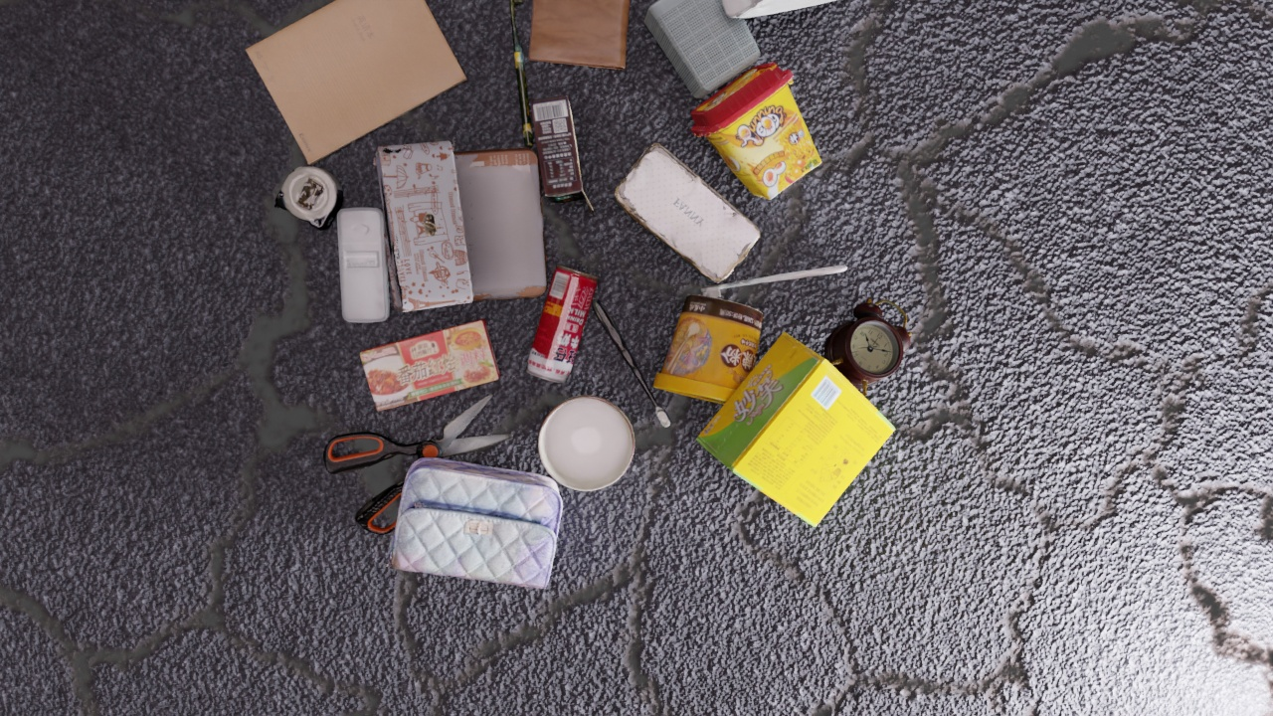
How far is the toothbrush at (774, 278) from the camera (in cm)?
110.7
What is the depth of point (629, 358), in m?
1.10
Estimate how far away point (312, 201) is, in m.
1.05
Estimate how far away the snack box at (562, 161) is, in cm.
103.3
